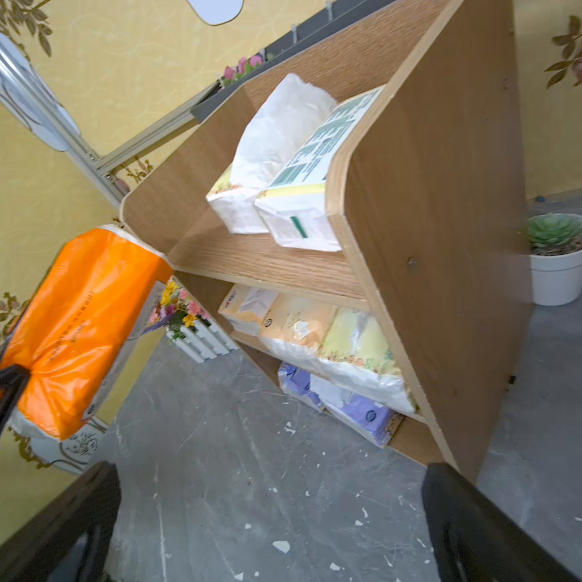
Input: Counting sideways only, which of the cream tissue pack near (299,104) or the orange pack near (98,294) sits farther from the left side of the frame?
Output: the cream tissue pack
Input: Suppose the orange pack near (98,294) is pushed on its right side, camera view. Does it slide toward the cream tissue pack near (299,104)?
Output: no
Input: If you swept your eyes up from the bottom edge of the picture, which of the cream tissue pack near (299,104) or the orange pack near (98,294) would you come to first?
Output: the orange pack
